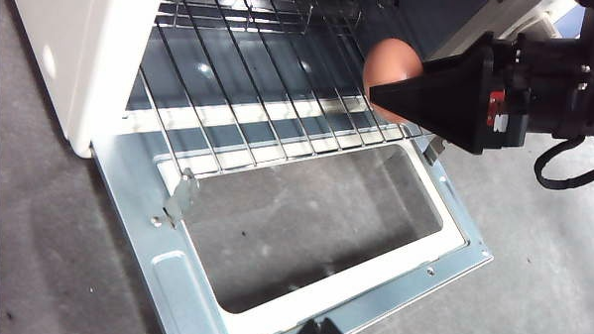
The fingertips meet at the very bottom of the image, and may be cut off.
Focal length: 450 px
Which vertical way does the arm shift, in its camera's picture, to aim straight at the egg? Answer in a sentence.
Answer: The gripper should go up.
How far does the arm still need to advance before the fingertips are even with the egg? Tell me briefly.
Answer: Roughly 9.4 inches.
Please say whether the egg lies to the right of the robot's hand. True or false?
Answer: true
